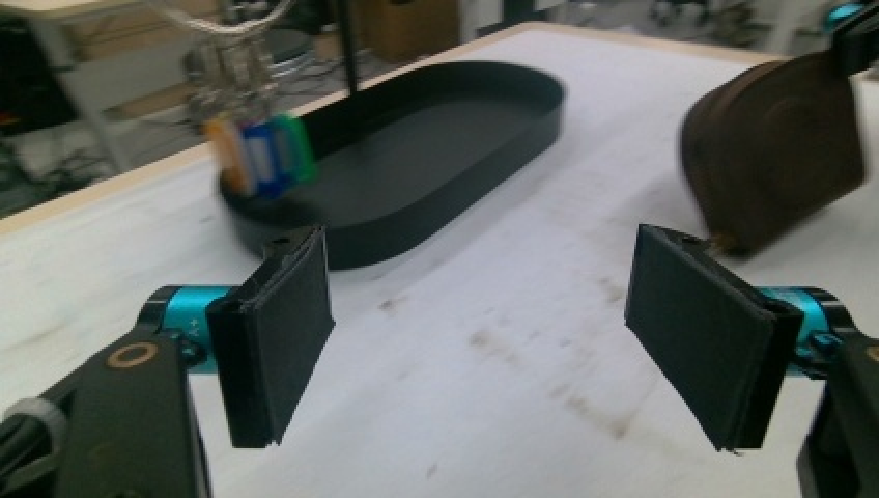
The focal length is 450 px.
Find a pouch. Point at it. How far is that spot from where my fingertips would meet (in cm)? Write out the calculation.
Where the fingertips would meet: pixel (478, 278), depth ≈ 11.4 cm
Pouch: pixel (778, 146), depth ≈ 23.0 cm
Ahead = object depth − fingertip depth = 23.0 − 11.4 = 11.6 cm
Right of the fingertips ≈ 16.5 cm
Down from the fingertips ≈ -6.0 cm
Distance = √(ahead² + right² + down²) = √(11.6² + 16.5² + (-6.0)²) = 21.0 cm
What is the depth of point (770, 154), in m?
0.230
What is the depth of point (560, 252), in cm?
25.7
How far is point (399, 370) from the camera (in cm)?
20.0
